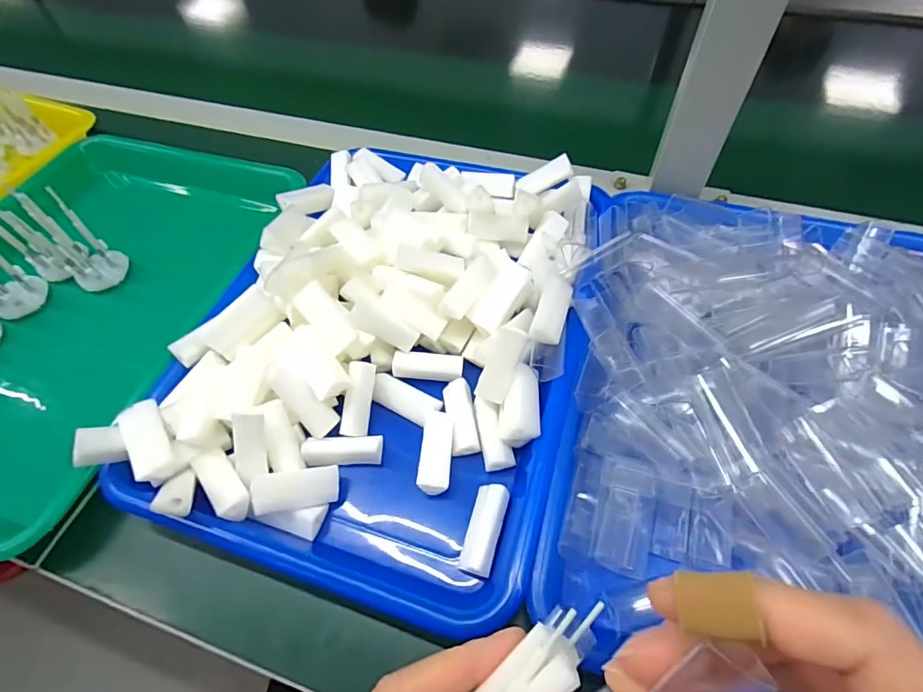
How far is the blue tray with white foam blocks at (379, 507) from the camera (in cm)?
32.9
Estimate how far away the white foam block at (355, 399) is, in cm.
30.3
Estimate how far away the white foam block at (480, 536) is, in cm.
26.4
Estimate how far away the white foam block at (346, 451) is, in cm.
29.4
